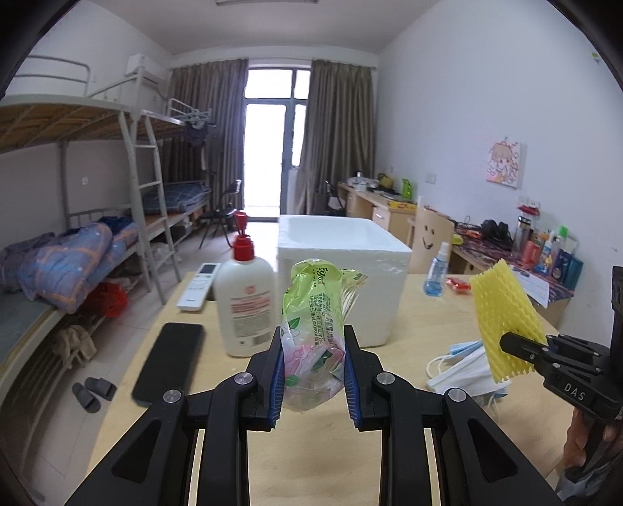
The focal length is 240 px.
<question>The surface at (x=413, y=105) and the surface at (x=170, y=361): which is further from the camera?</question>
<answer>surface at (x=413, y=105)</answer>
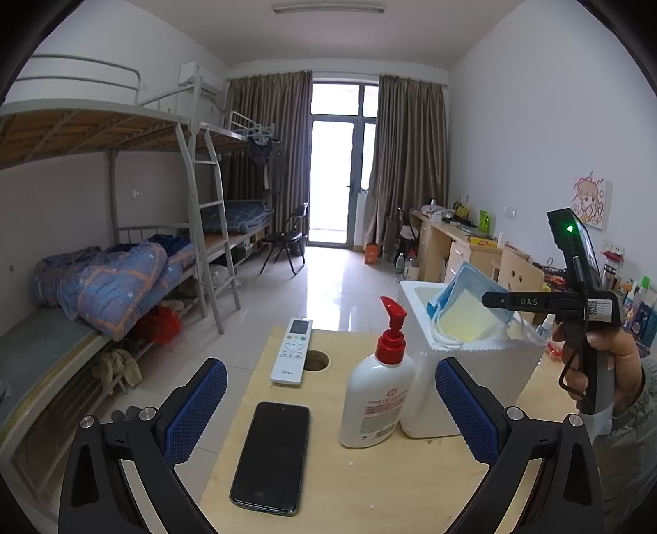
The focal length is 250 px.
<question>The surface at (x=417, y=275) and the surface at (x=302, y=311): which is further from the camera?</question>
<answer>surface at (x=417, y=275)</answer>
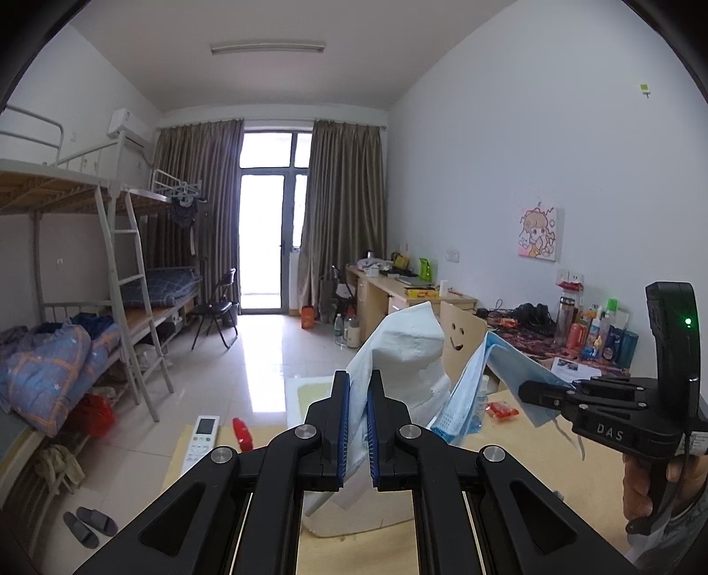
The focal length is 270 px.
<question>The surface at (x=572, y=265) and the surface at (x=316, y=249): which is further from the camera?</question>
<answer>surface at (x=316, y=249)</answer>
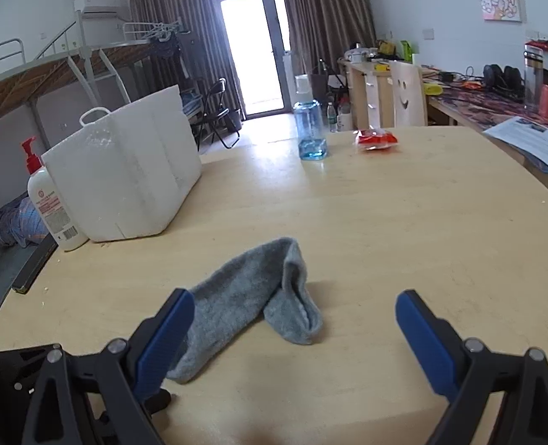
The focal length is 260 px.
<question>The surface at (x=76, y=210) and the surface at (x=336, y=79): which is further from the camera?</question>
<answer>surface at (x=336, y=79)</answer>
